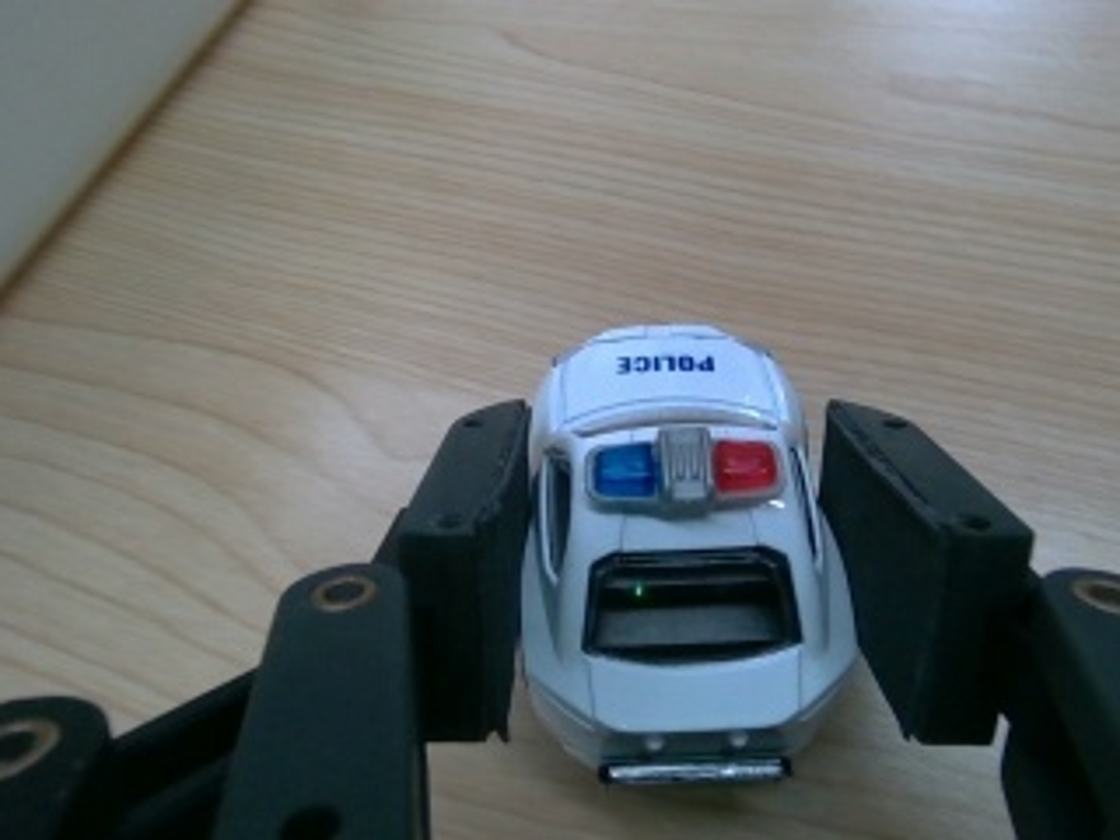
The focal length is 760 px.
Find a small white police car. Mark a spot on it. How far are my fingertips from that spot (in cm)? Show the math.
Where the fingertips would meet: pixel (670, 478), depth ≈ 11.2 cm
Small white police car: pixel (687, 621), depth ≈ 7.8 cm
Forward = object depth − fingertip depth = 7.8 − 11.2 = -3.4 cm
Right of the fingertips ≈ -0.1 cm
Down from the fingertips ≈ 1.2 cm
Distance = √(forward² + right² + down²) = √((-3.4)² + (-0.1)² + 1.2²) = 3.6 cm
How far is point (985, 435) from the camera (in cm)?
12.6
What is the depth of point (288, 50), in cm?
19.2
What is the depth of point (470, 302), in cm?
15.0
